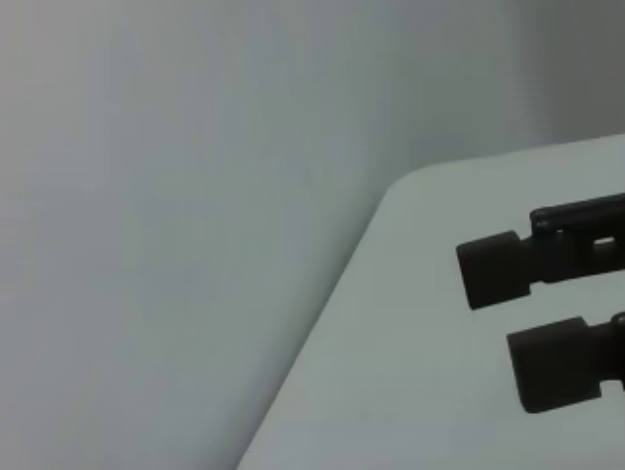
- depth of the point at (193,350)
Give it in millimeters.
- About 547 mm.
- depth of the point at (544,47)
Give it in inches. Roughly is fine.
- About 34 in.
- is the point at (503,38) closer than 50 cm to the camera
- No.
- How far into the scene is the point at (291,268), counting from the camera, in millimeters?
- About 623 mm.
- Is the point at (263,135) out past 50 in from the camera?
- No.
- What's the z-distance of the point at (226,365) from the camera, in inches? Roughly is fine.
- About 22 in.
